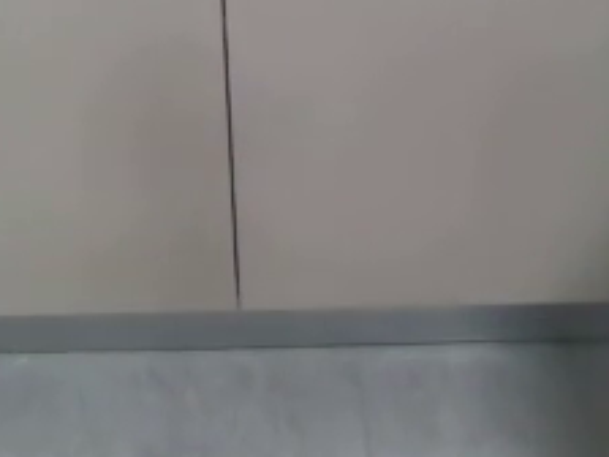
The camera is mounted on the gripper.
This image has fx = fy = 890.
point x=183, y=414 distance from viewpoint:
37.4 inches
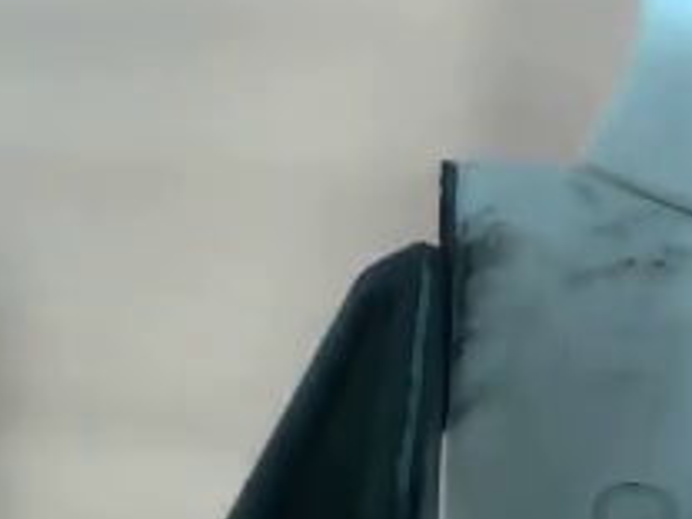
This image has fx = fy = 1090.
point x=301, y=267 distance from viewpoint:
20.5 inches
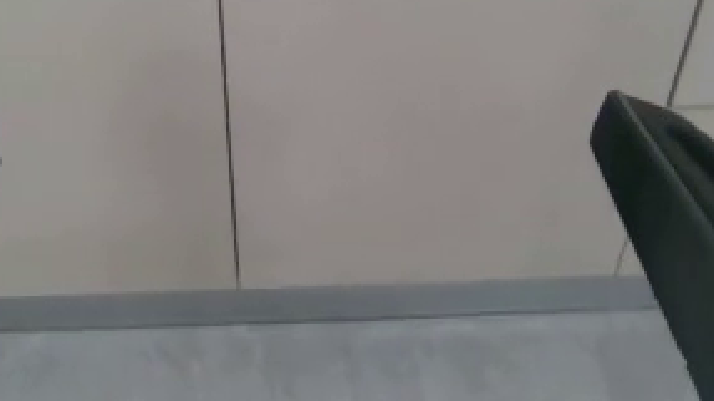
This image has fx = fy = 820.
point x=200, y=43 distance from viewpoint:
27.8 inches
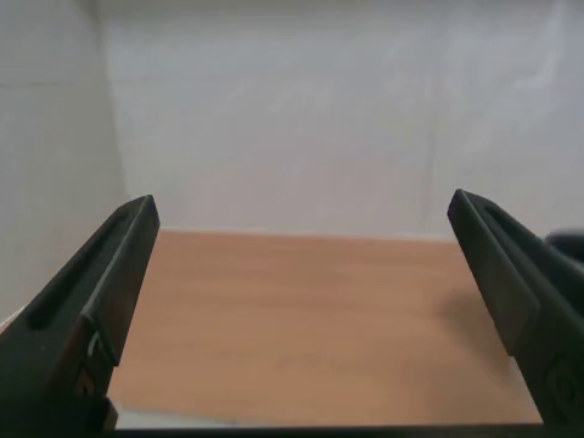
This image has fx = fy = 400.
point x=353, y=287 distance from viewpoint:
30.7 inches
